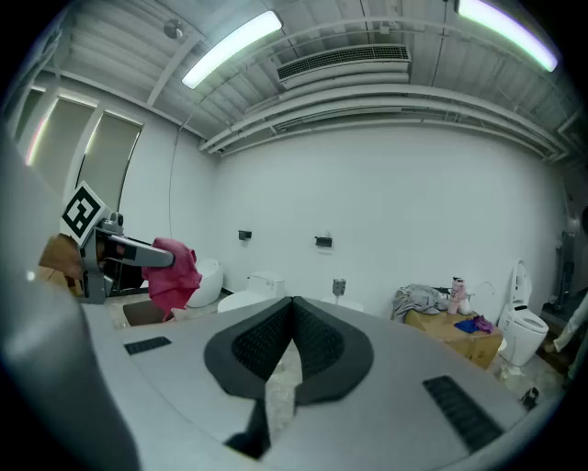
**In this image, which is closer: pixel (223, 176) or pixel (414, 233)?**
Pixel (414, 233).

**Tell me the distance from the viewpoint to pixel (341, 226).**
Roughly 139 cm.

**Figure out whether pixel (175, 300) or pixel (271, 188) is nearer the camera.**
Pixel (175, 300).

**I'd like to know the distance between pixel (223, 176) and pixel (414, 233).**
Roughly 300 cm.

